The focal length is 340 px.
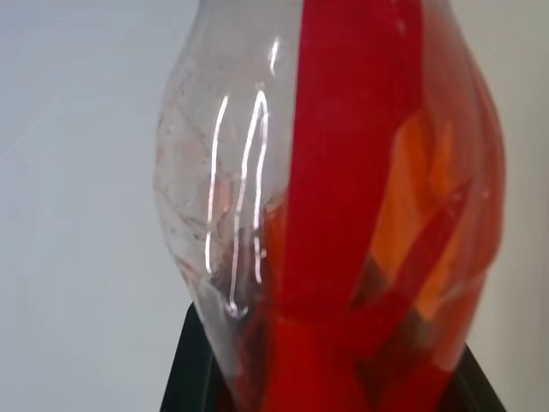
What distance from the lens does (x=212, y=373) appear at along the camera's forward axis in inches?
2.42

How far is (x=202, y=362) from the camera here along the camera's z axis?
0.205ft

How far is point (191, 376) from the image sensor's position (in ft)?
0.20

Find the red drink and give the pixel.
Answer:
[344, 215]

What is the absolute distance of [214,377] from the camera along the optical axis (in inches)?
2.41
